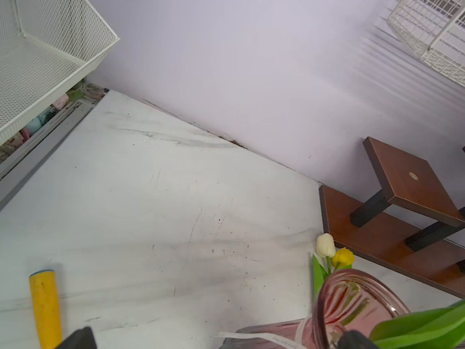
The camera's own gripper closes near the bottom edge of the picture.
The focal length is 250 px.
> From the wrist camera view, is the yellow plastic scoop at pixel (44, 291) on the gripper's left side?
Yes.
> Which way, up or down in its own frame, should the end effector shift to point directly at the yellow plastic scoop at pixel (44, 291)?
Down.
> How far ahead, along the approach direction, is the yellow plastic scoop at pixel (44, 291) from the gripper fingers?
Approximately 14.4 centimetres.
